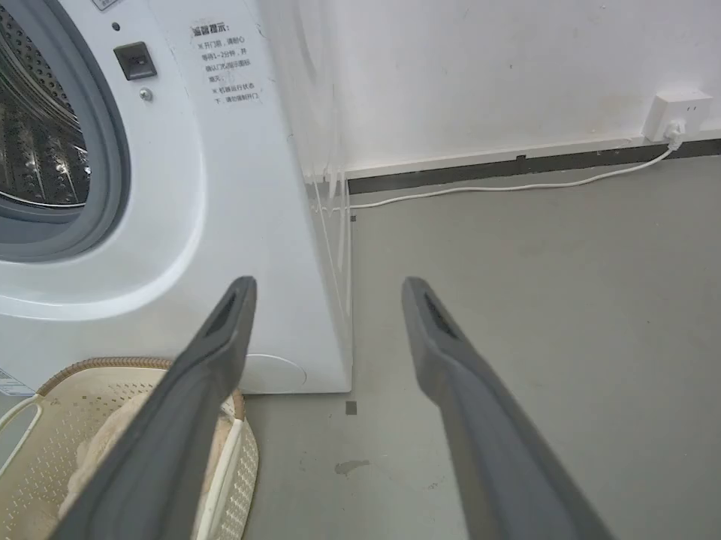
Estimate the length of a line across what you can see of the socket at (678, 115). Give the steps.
Actual span ≈ 11.3 cm
Edges: (647, 118), (708, 113)
Span in pixels = sqrt((708 - 647)^2 + (118 - 113)^2) = 61 px
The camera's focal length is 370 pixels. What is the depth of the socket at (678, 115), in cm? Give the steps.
Distance from the camera = focal length * actual span / span in pixels = 370 * 11.3 / 61 = 68.5 cm
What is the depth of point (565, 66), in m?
0.679
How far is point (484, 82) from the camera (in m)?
0.709
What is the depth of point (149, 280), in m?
0.398
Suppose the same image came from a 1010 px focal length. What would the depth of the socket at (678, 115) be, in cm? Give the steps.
Distance from the camera = focal length * actual span / span in pixels = 1010 * 11.3 / 61 = 187.1 cm
